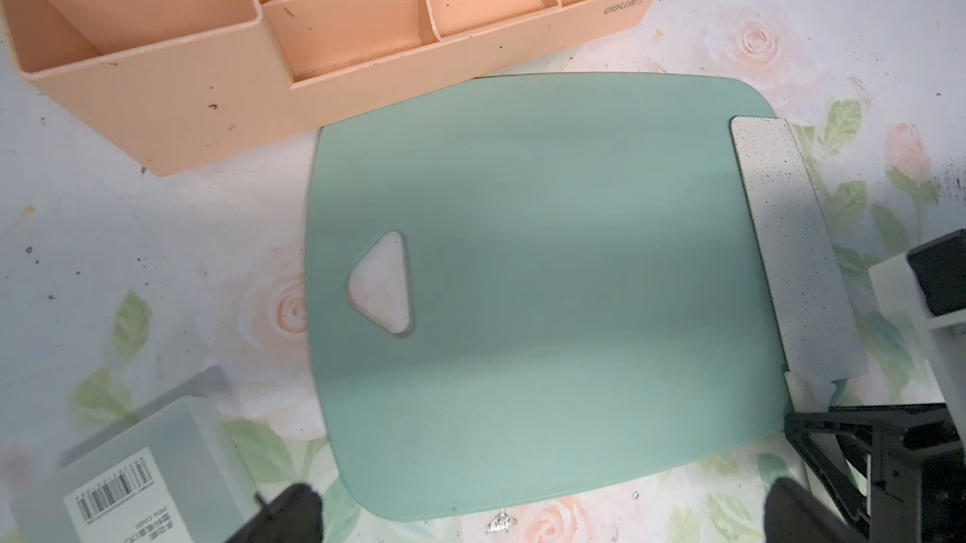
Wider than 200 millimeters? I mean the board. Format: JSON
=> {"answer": true}
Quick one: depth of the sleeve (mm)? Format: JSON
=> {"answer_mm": 196}
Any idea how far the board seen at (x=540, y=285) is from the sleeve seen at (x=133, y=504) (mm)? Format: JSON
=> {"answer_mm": 207}
